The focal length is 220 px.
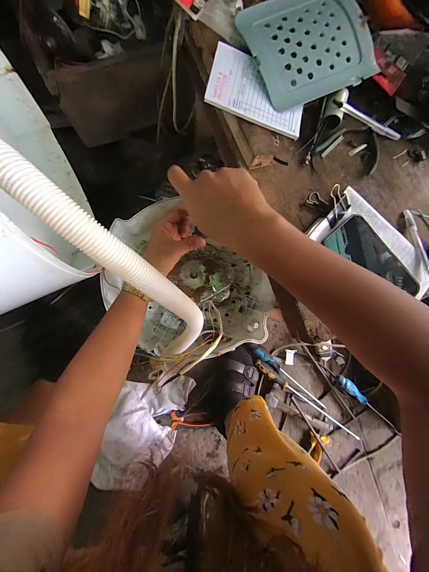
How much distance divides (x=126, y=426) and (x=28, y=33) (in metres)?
0.828

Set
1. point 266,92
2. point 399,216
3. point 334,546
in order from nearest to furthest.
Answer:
1. point 334,546
2. point 266,92
3. point 399,216

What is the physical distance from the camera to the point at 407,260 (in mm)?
367

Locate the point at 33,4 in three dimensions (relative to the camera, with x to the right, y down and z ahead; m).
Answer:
(-0.324, -0.503, 0.401)

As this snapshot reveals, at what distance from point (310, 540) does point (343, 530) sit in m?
0.033

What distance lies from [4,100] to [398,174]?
0.729 metres

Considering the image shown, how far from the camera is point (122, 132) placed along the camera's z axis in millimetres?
591

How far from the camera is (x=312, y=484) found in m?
0.218

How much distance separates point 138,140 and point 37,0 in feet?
0.860

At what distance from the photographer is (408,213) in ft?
1.241

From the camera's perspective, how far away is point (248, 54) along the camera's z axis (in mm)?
328

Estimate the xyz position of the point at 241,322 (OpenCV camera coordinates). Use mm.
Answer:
(77, 102, 631)

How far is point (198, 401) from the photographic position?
62.8cm

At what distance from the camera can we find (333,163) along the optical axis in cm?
37.7

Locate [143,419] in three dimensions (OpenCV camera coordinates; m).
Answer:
(-0.181, 0.344, 0.575)

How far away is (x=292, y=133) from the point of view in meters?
0.336

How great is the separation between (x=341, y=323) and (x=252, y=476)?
205 mm

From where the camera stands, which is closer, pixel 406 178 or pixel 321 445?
pixel 406 178

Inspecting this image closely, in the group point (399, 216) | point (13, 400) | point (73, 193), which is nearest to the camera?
point (399, 216)

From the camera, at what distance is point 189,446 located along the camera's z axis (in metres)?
0.624

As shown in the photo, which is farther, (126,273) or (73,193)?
(73,193)

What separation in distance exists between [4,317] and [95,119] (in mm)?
537

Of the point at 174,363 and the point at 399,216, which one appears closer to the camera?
the point at 399,216
